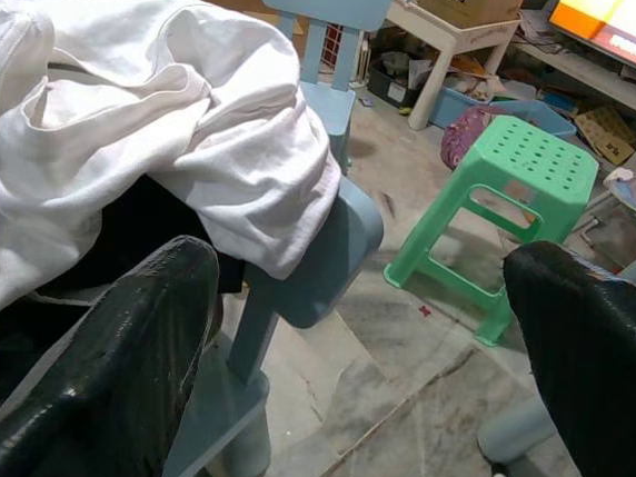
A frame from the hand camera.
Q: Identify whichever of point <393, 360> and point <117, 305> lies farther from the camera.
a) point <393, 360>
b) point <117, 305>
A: a
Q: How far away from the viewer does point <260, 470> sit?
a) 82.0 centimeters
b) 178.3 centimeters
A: a
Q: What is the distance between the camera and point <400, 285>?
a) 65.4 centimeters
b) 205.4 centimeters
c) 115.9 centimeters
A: c
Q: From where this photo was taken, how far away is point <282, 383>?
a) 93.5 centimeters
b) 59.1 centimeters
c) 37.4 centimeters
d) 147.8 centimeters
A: a
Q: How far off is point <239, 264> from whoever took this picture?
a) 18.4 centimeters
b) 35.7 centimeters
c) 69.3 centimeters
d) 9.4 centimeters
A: b
